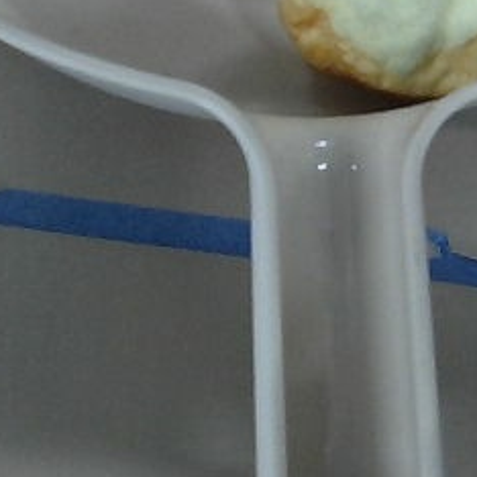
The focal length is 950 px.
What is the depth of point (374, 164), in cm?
16.3
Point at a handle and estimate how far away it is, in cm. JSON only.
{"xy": [347, 435], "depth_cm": 15.4}
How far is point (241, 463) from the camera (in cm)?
25.2
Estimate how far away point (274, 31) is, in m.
0.224
